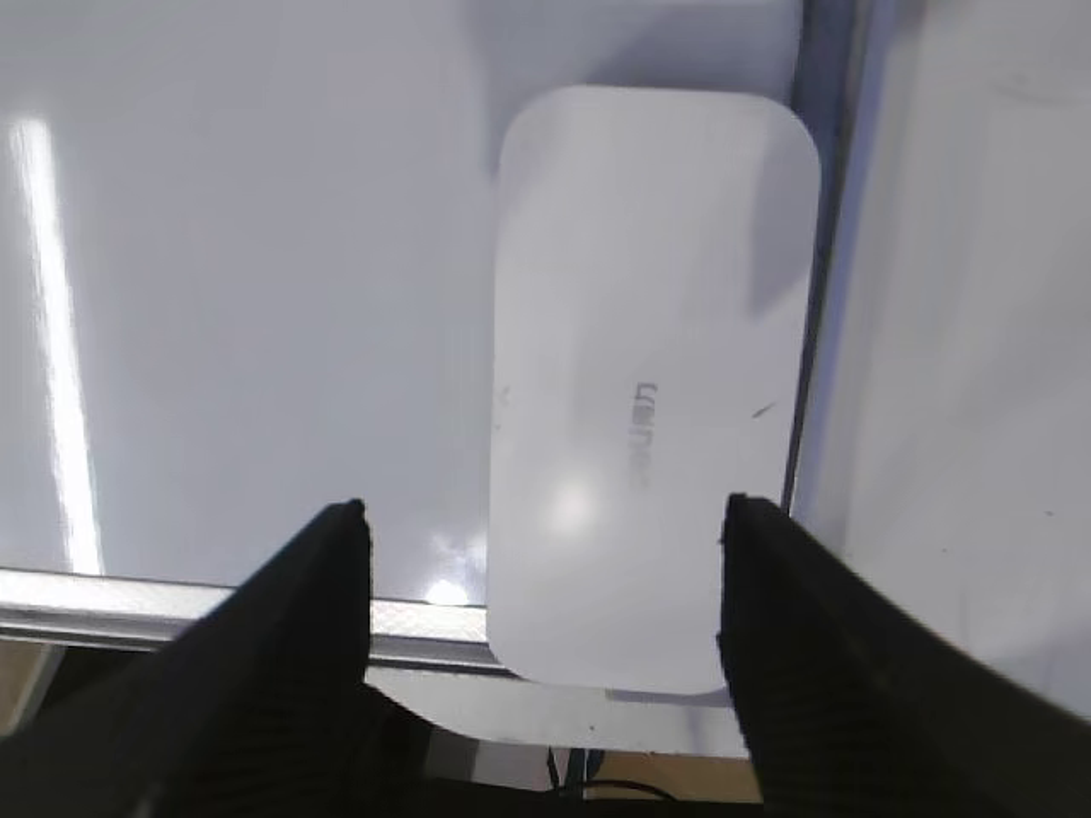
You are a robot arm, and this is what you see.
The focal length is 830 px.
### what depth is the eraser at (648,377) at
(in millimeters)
168 mm.

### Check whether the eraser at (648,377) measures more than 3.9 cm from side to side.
Yes.

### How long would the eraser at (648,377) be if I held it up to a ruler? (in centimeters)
13.2 cm.

